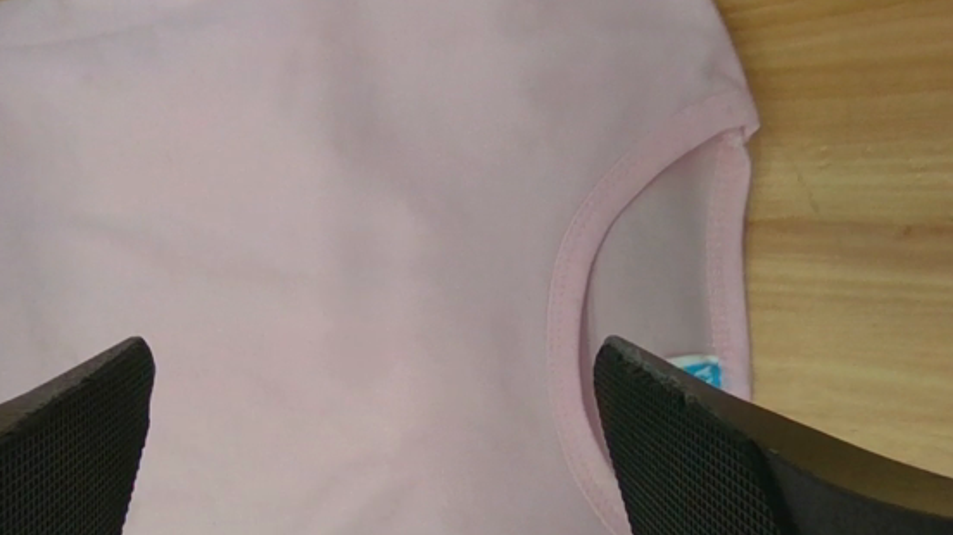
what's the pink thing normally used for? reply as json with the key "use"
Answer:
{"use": "wearing on the upper body"}
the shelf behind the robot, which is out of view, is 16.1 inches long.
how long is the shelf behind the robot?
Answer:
16.1 inches
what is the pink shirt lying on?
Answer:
the pink shirt is lying on a wooden surface.
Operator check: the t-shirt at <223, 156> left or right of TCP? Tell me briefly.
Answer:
The lateral correction needed for the t-shirt at <223, 156> is to the left.
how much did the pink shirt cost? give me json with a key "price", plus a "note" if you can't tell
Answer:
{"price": null, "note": "can't tell the price from the photo"}
